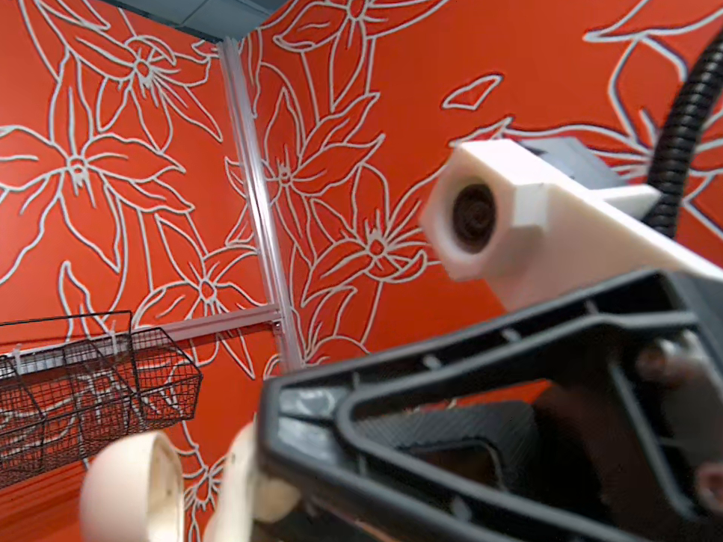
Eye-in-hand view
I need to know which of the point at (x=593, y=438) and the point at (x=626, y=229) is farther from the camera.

the point at (x=626, y=229)

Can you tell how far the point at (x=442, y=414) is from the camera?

about 12.4 centimeters

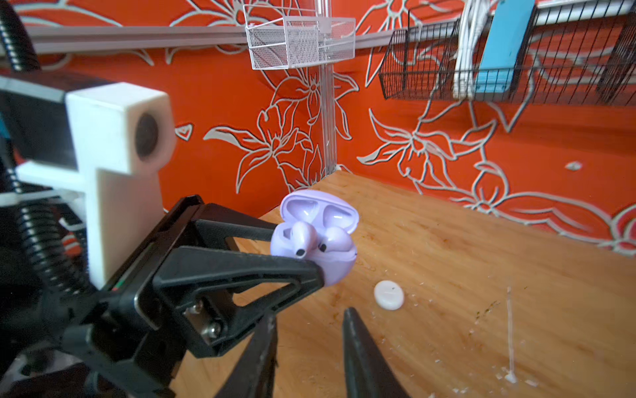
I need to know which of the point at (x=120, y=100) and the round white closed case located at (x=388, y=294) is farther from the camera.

the round white closed case located at (x=388, y=294)

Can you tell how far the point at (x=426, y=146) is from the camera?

about 64.1 centimeters

